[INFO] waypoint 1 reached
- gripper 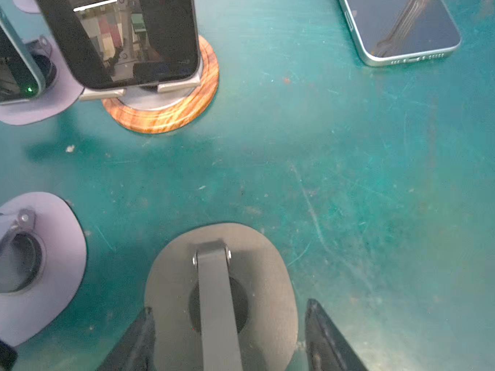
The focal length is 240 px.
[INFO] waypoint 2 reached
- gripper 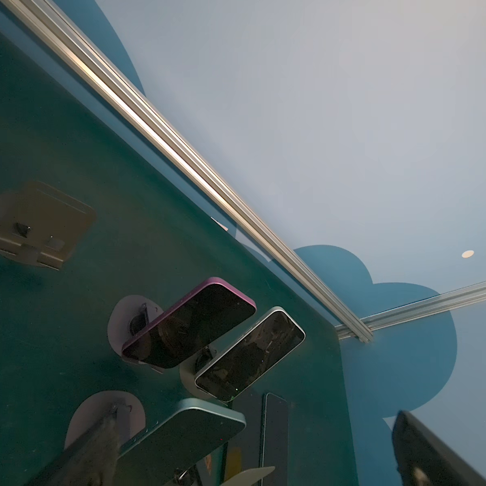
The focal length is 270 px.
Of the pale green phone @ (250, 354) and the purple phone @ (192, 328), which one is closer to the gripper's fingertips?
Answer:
the purple phone
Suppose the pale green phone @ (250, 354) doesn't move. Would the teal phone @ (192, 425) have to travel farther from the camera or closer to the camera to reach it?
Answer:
farther
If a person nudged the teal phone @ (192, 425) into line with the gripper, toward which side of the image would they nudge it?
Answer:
right
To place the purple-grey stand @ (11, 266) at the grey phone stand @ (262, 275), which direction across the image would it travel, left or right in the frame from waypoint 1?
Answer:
right
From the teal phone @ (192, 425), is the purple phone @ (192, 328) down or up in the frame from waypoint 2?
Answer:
up
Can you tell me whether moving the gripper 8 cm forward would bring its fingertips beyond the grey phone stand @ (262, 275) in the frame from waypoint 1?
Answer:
yes
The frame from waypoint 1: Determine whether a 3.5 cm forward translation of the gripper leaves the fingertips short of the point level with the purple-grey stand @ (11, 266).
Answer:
yes
